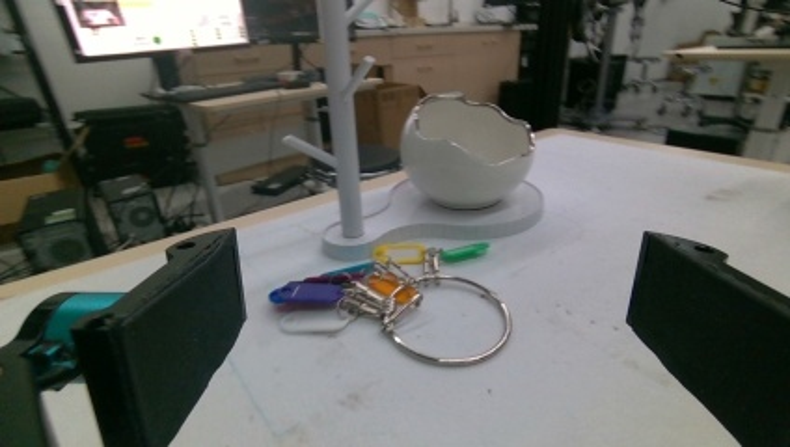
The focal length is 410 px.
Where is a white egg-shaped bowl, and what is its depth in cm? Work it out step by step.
Position in the image: (446, 151)
Edge pixels: (403, 134), (525, 174)
Apparent size = sqrt((525 - 403)^2 + (174 - 134)^2) = 128 px
Physical size ≈ 12.5 cm
Depth = focal length * physical size / apparent size = 410 * 12.5 / 128 = 40.0 cm
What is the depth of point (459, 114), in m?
0.449
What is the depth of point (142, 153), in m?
2.282
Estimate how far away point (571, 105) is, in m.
4.004
